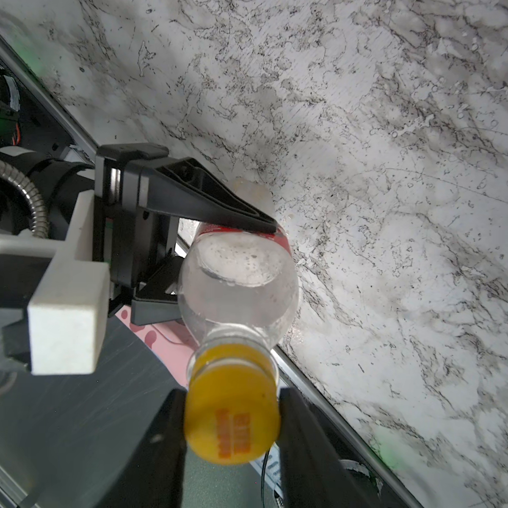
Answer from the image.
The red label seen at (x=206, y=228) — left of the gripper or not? yes
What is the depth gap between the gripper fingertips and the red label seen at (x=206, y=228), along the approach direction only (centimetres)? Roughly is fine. 9 centimetres or so.
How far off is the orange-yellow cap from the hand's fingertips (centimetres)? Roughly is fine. The orange-yellow cap is 2 centimetres away.
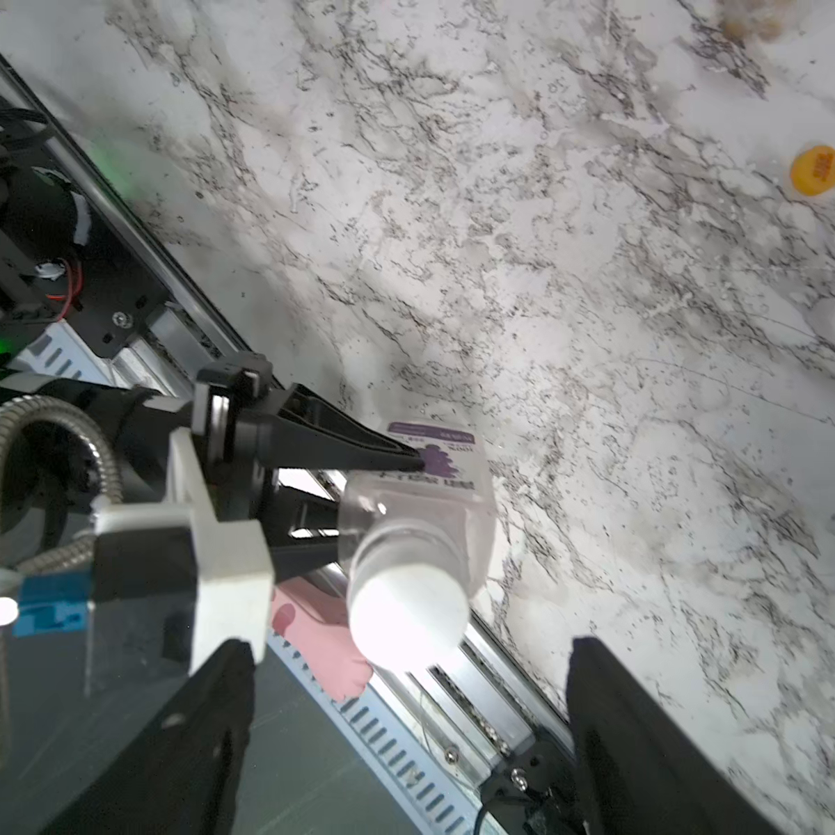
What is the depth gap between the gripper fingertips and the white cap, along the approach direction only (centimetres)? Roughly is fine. 4 centimetres or so.
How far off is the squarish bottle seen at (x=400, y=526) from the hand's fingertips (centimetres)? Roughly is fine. The squarish bottle seen at (x=400, y=526) is 7 centimetres away.
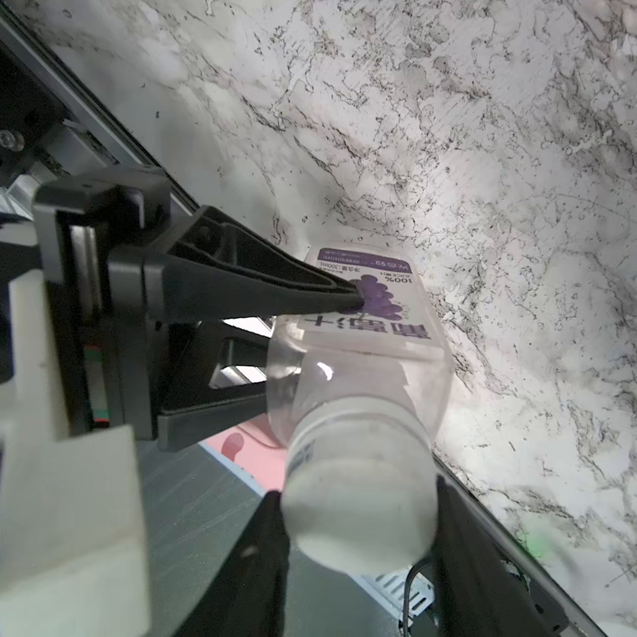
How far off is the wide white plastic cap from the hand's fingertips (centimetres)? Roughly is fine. The wide white plastic cap is 2 centimetres away.
